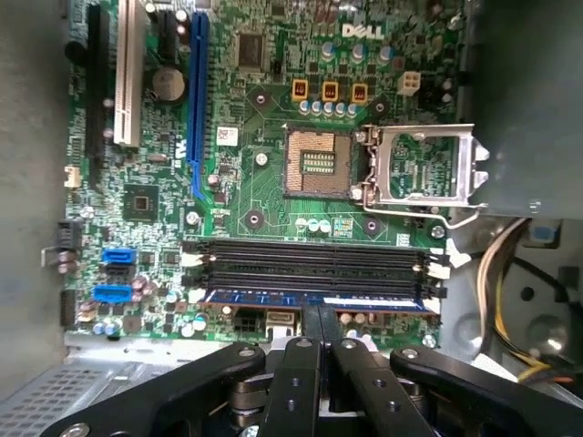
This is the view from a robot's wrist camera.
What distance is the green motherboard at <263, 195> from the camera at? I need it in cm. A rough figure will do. 23 centimetres
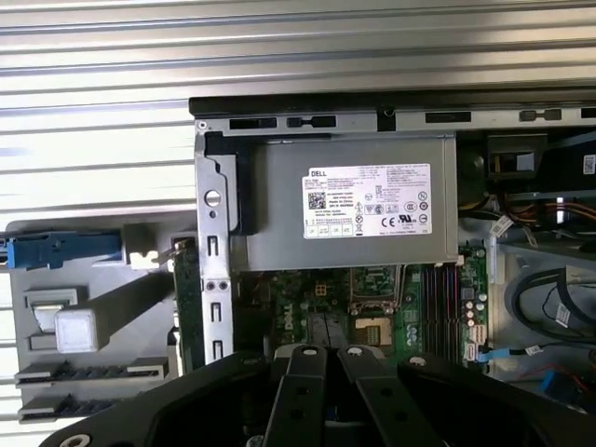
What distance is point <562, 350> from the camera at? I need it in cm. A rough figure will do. 39 centimetres
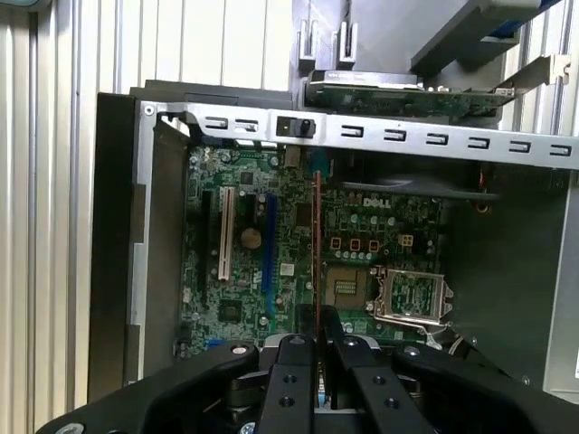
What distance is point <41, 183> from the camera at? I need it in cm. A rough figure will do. 35 centimetres
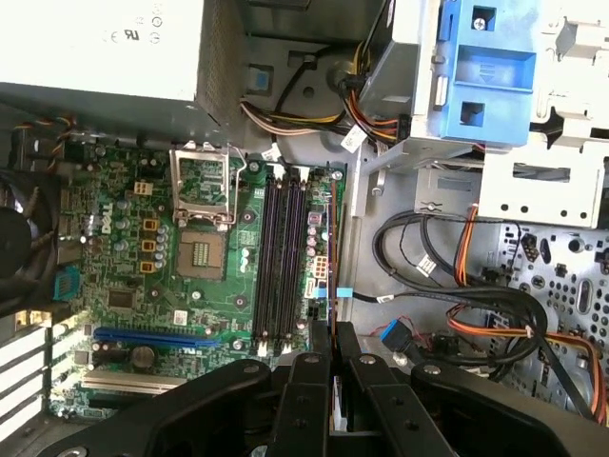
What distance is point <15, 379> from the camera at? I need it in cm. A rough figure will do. 29 centimetres
